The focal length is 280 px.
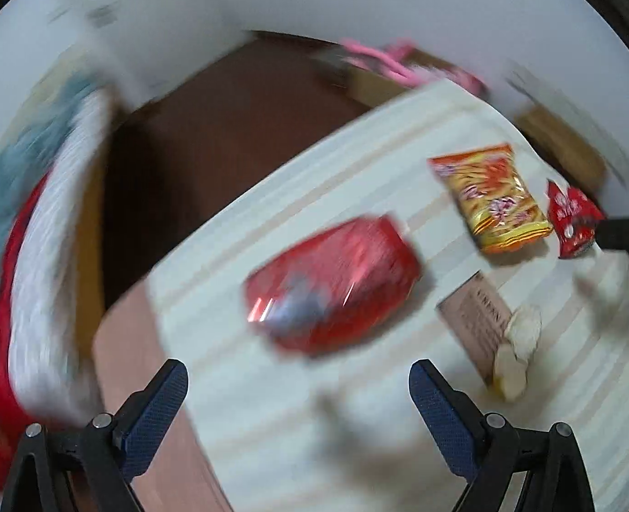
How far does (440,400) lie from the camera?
7.8 cm

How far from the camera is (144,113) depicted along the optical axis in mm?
1706

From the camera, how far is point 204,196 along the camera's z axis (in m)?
0.99

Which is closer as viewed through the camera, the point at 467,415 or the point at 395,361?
the point at 467,415

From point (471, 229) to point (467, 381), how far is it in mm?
123

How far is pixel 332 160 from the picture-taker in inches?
11.22

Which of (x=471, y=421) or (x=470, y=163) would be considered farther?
(x=470, y=163)

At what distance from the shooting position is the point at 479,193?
19.5 cm

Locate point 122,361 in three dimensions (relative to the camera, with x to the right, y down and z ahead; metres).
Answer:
(-0.228, 0.120, 0.258)

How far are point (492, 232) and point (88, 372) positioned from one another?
568mm

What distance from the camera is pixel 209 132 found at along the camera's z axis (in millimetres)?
1194

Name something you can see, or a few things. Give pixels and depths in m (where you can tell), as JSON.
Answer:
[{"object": "brown paper slip", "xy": [474, 321], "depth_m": 0.183}, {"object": "striped white tablecloth", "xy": [340, 428], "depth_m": 0.178}, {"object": "orange snack wrapper", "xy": [493, 195], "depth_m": 0.188}, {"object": "small red wrapper", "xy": [572, 219]}, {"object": "crushed red can", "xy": [334, 286], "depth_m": 0.169}, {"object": "crumpled white tissue", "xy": [518, 340], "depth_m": 0.156}]

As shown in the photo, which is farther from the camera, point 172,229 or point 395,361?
point 172,229

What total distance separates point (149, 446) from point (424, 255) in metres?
0.22

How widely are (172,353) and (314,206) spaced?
8.02 inches

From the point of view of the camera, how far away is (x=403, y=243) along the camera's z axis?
0.18 m

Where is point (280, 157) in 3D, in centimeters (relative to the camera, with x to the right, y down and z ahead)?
(-11.7, -35.5, 96.0)

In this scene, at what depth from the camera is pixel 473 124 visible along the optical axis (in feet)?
0.86
